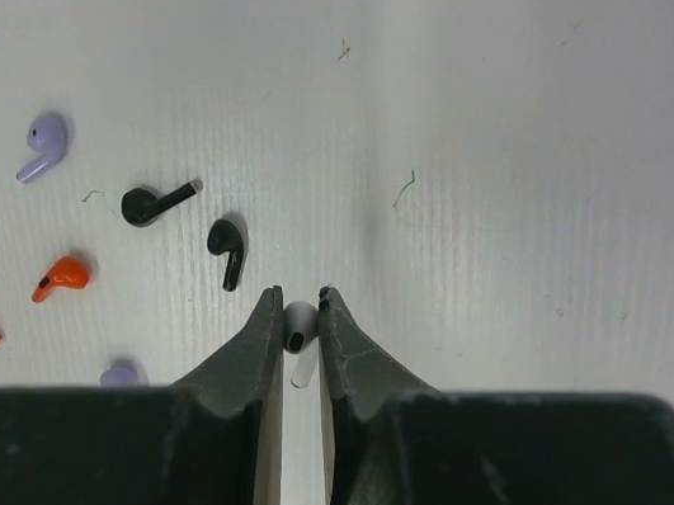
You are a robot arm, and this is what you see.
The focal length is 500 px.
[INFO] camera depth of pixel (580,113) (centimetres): 19
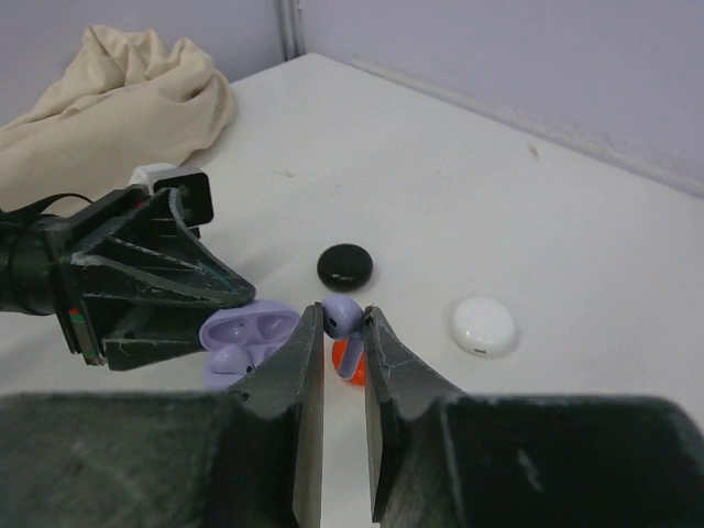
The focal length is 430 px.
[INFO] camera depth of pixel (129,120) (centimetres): 45
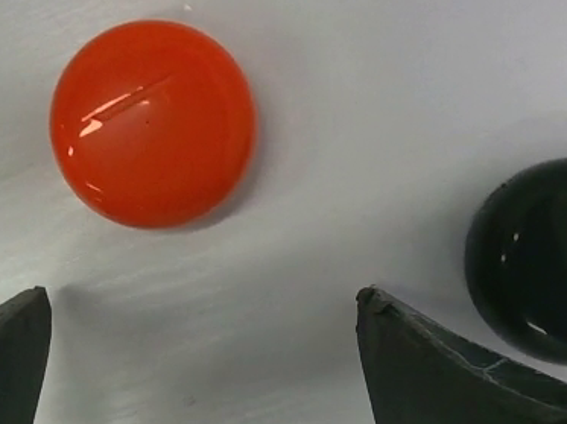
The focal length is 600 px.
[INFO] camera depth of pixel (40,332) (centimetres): 13
